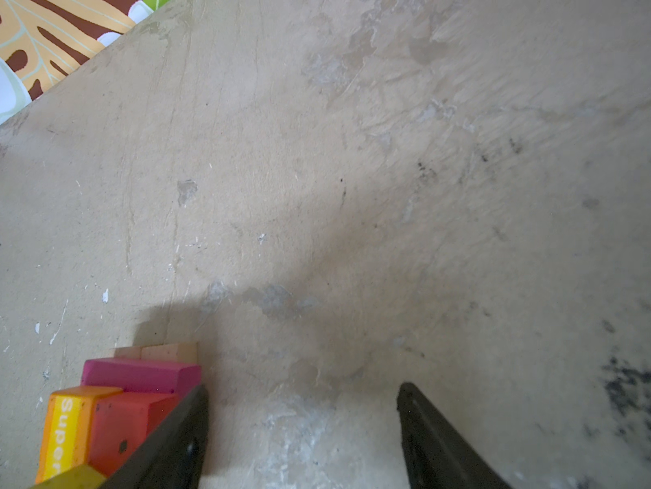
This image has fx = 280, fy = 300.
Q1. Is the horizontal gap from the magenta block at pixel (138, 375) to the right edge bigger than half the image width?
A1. yes

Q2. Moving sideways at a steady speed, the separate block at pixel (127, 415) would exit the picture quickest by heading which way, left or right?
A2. left

